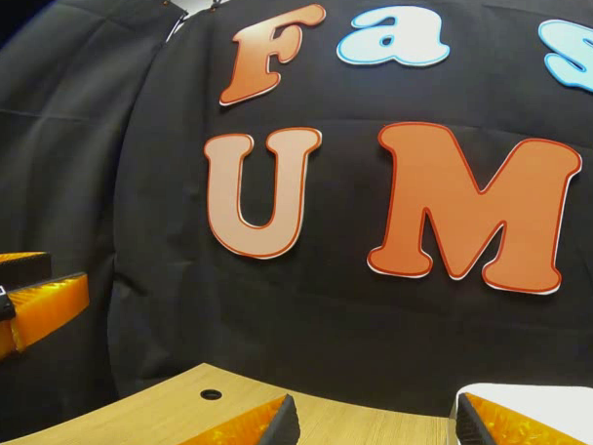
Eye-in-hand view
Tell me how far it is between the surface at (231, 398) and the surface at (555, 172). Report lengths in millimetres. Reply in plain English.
About 829 mm apart.

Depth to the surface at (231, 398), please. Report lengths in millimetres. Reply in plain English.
Looks like 607 mm.

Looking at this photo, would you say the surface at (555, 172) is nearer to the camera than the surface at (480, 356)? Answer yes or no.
yes

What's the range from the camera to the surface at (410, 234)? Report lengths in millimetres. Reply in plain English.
The camera is 481 mm from the surface at (410, 234).

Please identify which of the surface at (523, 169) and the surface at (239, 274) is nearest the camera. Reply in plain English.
It looks like the surface at (523, 169) is nearer.

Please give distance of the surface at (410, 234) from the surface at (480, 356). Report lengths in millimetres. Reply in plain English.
I get 282 mm.

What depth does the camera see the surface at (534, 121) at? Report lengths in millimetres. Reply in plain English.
374 mm from the camera.

